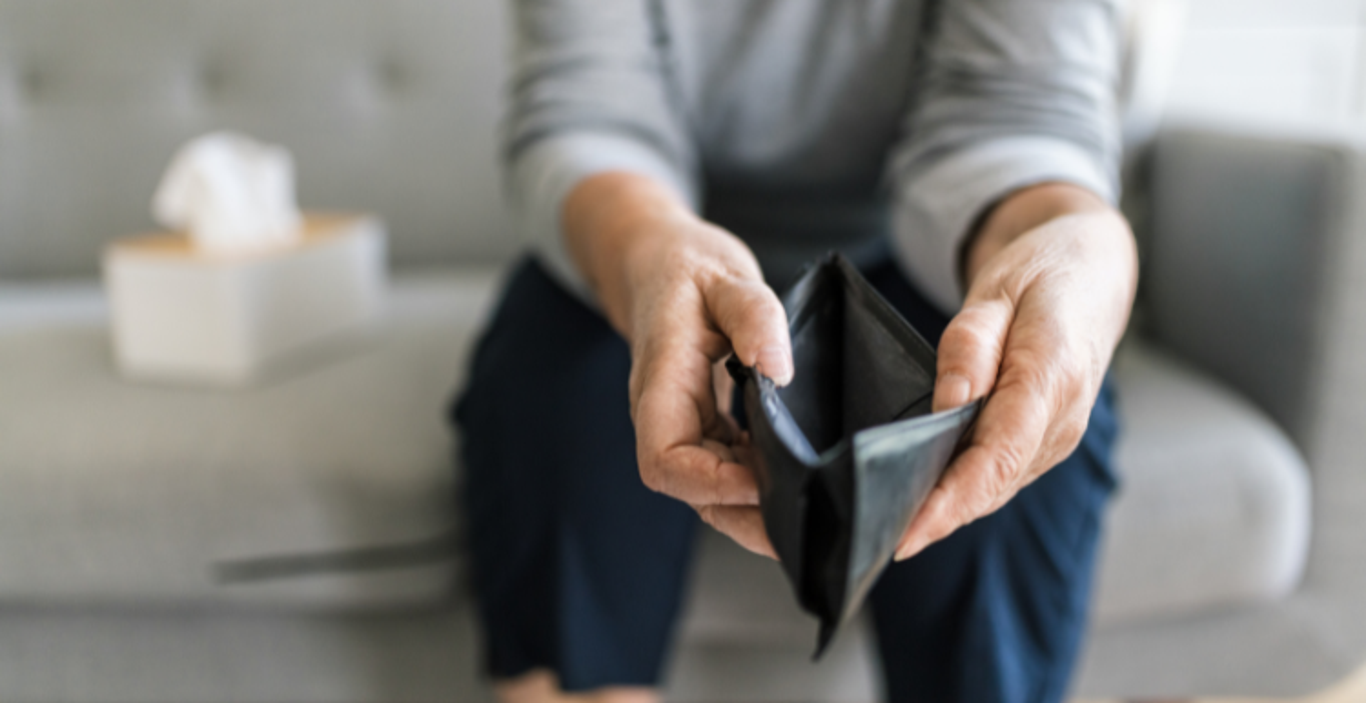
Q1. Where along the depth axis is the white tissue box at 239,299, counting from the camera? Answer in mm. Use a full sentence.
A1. From the lens, the white tissue box at 239,299 is about 931 mm away.

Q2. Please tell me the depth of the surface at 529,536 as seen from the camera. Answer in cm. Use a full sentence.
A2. The surface at 529,536 has a depth from the camera of 70.9 cm.

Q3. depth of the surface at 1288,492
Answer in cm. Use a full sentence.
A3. In this image, the depth of the surface at 1288,492 is roughly 83.8 cm.

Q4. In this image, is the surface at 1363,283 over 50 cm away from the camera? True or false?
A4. true

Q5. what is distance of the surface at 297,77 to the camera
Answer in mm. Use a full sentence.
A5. The surface at 297,77 appears at a camera distance of 1260 mm.

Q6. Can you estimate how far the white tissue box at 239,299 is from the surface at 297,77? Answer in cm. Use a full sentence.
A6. Between the surface at 297,77 and the white tissue box at 239,299, the distance is 41.8 cm.

